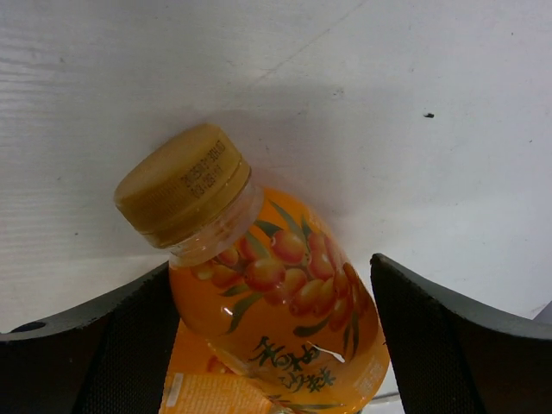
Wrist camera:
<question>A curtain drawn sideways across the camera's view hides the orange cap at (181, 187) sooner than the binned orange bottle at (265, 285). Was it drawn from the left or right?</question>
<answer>left</answer>
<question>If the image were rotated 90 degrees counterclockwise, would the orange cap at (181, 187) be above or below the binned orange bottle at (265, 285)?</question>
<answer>below</answer>
